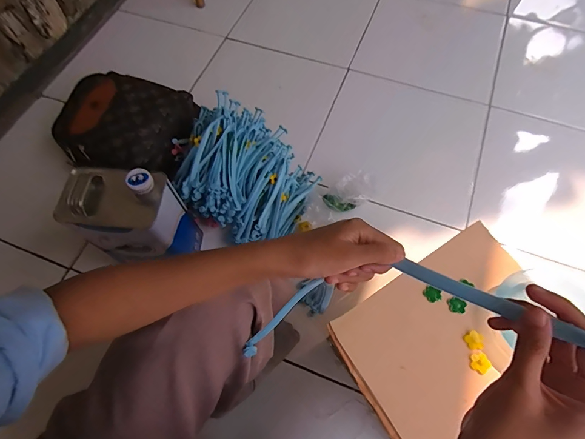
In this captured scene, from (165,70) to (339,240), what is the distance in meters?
0.852

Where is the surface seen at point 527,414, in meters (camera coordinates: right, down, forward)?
(0.141, 0.117, 0.207)

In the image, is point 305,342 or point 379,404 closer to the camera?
point 379,404

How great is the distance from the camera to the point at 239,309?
32.5 cm

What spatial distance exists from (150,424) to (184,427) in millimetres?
34

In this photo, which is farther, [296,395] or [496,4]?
[496,4]

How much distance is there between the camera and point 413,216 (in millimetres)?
774

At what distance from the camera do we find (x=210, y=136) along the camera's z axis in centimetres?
67.3

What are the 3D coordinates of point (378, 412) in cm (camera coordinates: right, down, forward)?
(10.2, 22.9, 40.7)

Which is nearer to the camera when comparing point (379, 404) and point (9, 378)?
point (9, 378)

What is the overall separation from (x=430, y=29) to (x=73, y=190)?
1.058 meters

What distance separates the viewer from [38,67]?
0.905 m

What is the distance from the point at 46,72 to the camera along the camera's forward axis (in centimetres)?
92.4

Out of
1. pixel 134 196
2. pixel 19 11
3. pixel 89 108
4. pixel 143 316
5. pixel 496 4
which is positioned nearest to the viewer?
pixel 143 316

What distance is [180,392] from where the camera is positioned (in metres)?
0.337

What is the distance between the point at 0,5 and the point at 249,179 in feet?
2.341

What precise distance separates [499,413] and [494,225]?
2.036ft

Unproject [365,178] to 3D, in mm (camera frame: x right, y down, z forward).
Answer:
(164, -93, 775)

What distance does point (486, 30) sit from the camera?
1022mm

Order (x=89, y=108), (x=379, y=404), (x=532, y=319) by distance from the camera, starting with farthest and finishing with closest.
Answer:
1. (x=89, y=108)
2. (x=379, y=404)
3. (x=532, y=319)

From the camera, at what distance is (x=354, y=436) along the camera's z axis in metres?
0.597

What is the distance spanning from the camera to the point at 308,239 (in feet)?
0.951

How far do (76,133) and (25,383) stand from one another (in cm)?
62.2
